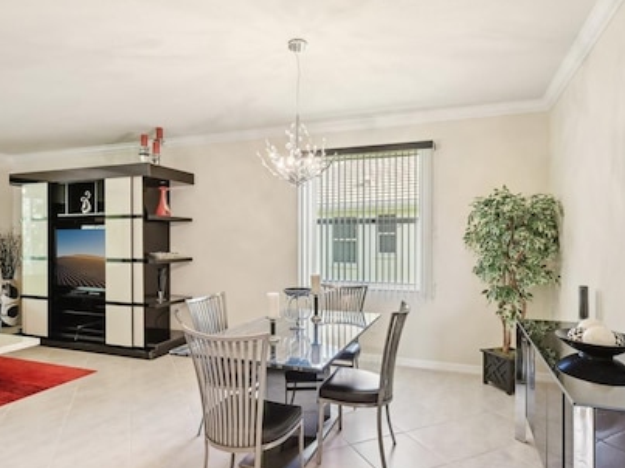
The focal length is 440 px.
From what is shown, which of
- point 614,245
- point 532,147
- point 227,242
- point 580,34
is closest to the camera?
point 614,245

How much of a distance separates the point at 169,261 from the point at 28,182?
2.41 meters

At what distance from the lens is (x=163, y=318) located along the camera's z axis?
5.72 meters

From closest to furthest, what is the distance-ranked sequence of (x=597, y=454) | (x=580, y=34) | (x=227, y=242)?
(x=597, y=454)
(x=580, y=34)
(x=227, y=242)

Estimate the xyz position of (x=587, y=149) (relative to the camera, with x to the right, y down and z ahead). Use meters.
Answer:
(1.88, -0.57, 3.03)

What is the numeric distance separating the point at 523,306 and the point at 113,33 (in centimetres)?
400

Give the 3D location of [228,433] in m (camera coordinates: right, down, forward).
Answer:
(-0.42, 1.01, 2.18)

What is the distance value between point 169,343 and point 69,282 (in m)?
1.75

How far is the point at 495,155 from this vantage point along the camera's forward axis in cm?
449

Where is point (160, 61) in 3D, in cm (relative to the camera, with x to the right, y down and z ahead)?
(-116, -132, 339)

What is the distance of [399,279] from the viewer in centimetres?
479

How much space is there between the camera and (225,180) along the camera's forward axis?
563cm

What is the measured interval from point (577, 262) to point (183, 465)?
3111 millimetres

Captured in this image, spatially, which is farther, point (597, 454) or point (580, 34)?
point (580, 34)

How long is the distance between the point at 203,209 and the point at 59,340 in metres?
2.56

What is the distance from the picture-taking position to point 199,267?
5788mm

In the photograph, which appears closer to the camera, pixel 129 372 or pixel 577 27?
pixel 577 27

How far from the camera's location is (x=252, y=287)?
5467mm

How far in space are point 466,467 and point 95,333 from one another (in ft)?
15.9

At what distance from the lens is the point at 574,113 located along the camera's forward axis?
3.38m

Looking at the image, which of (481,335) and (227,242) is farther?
(227,242)

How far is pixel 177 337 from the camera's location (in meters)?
5.66

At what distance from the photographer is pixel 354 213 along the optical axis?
4940 millimetres
